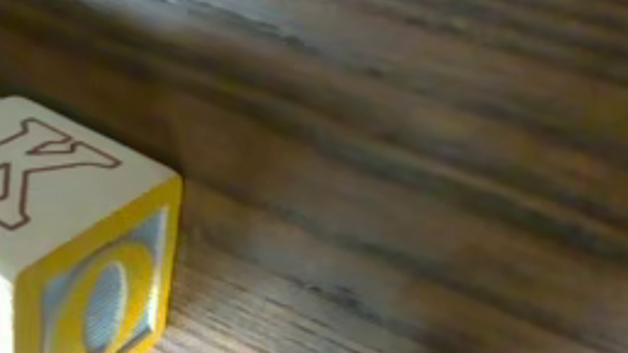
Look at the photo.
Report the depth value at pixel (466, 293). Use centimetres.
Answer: I'd estimate 9.1 cm.
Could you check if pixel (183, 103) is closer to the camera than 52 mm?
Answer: no
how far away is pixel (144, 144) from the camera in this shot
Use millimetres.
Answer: 107 mm.
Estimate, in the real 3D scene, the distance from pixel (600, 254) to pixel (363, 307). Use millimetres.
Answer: Roughly 30 mm in a straight line.
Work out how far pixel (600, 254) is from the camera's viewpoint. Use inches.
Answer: It's about 3.2 in away.
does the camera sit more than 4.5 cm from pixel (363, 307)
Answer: yes
